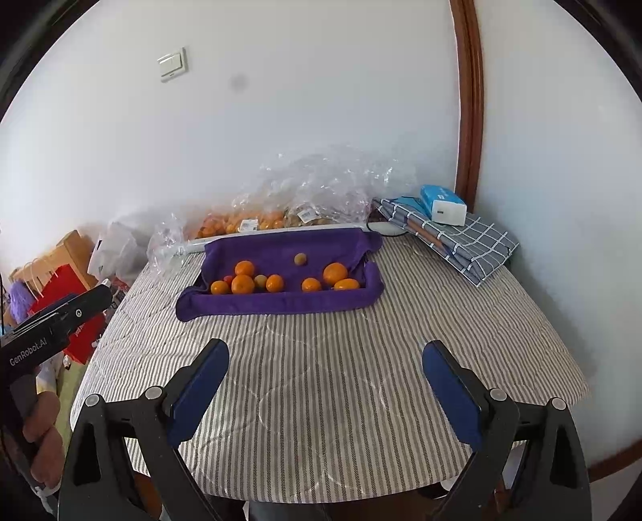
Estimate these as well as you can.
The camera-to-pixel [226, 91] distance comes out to 19.0 inches.
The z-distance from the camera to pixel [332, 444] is 9.0 inches.
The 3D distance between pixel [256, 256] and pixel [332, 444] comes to 16.3 inches.
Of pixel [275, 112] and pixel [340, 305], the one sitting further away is pixel [275, 112].
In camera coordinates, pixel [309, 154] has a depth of 23.9 inches.
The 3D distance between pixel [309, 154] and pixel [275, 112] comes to 6.0 inches.
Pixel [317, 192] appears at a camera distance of 23.7 inches.
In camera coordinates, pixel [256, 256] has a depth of 21.0 inches.
